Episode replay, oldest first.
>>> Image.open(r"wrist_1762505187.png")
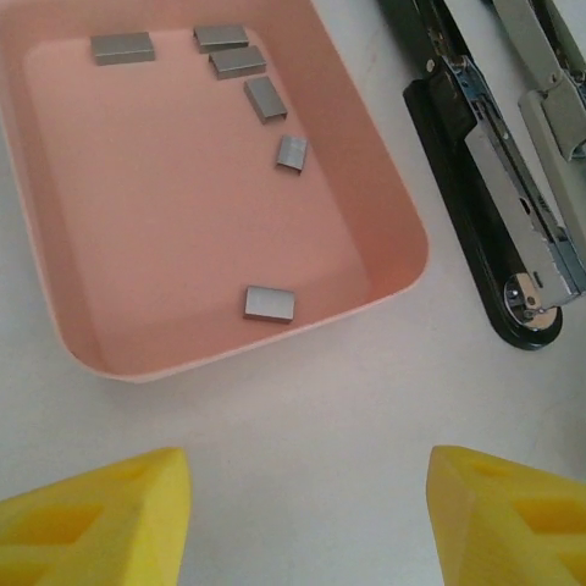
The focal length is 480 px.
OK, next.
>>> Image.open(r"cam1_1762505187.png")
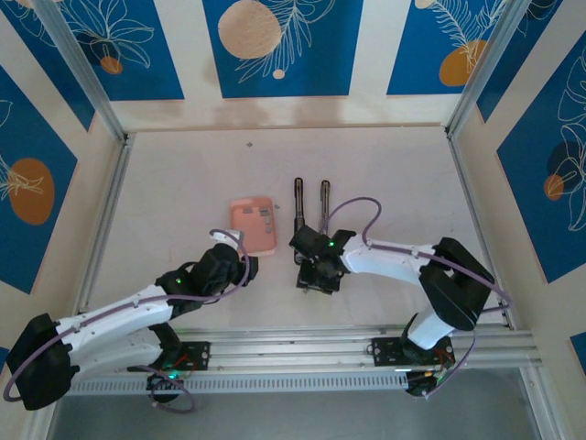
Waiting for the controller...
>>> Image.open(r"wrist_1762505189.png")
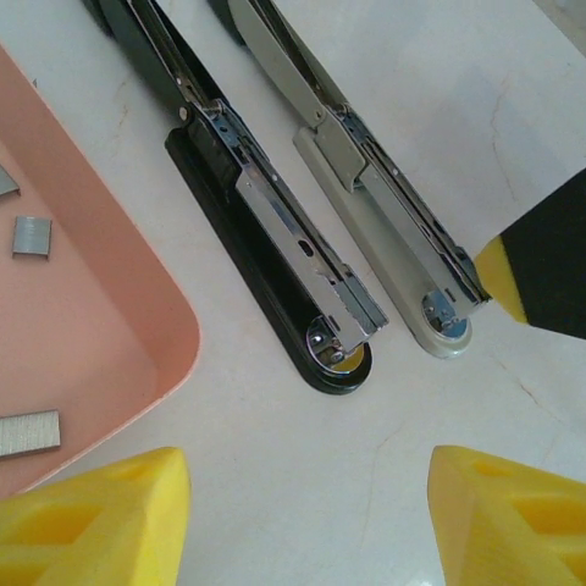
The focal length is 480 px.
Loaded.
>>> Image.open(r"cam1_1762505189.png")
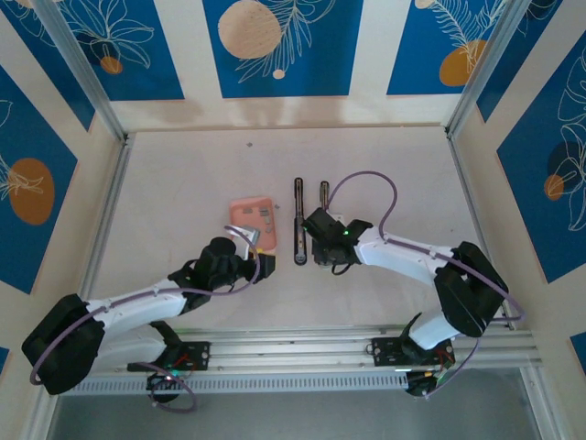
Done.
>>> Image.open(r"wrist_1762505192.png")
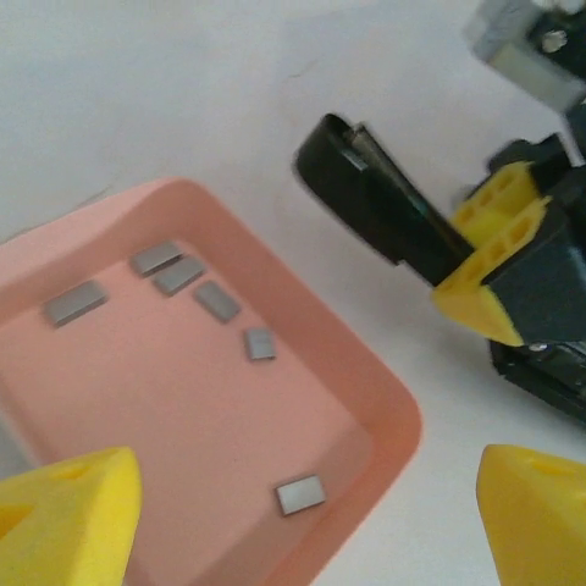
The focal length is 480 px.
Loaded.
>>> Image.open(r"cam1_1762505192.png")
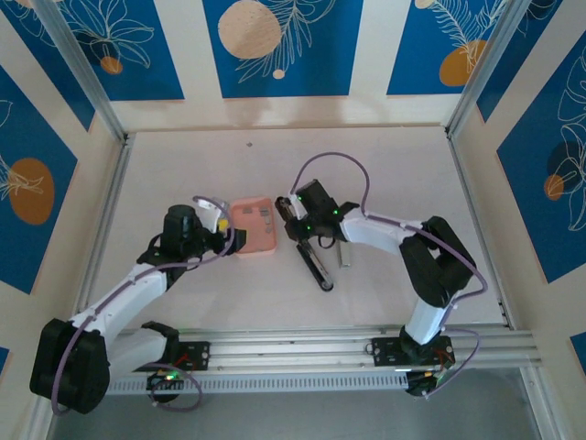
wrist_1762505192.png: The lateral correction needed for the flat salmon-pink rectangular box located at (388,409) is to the right.
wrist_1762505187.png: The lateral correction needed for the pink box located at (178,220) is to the left.
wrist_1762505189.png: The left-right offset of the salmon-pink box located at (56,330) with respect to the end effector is 9.2 centimetres left.
